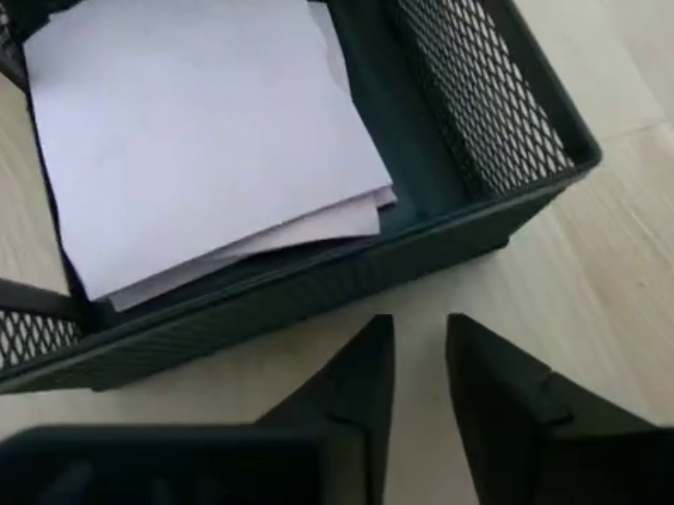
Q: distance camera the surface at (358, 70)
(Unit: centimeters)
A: 13.2 centimeters.
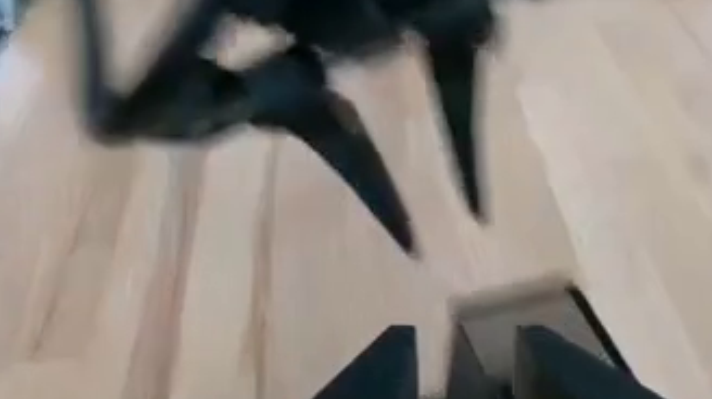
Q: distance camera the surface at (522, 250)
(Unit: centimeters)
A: 43.0 centimeters.
